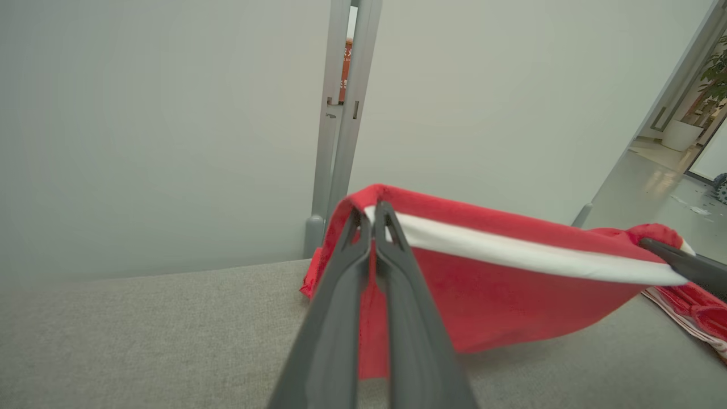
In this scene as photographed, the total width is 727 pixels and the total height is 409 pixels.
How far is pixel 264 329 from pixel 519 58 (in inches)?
27.00

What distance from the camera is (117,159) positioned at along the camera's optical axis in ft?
1.45

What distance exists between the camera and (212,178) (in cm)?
51.0

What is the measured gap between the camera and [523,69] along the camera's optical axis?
0.60 m

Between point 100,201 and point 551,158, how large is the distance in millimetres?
1067

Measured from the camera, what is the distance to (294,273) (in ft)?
1.04

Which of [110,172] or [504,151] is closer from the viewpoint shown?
[110,172]

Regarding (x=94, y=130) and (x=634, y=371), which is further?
(x=94, y=130)

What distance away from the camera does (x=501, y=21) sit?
529mm

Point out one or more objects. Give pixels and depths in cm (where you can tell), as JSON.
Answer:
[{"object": "garment", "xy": [499, 284]}, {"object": "pale wall", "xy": [170, 113], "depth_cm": 43.3}, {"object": "grey post", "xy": [341, 113], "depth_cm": 52.9}]

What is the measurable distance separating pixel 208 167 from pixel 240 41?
8.78 inches

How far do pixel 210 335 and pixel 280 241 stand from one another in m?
0.41

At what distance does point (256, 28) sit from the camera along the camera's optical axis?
1.352ft

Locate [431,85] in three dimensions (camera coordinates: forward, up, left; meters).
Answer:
(0.554, 0.220, -0.137)

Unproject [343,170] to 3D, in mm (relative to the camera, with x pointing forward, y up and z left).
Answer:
(594, 54, 42)

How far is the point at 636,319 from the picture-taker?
1.107 ft

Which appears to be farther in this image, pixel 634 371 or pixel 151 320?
pixel 634 371

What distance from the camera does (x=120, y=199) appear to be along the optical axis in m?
0.47
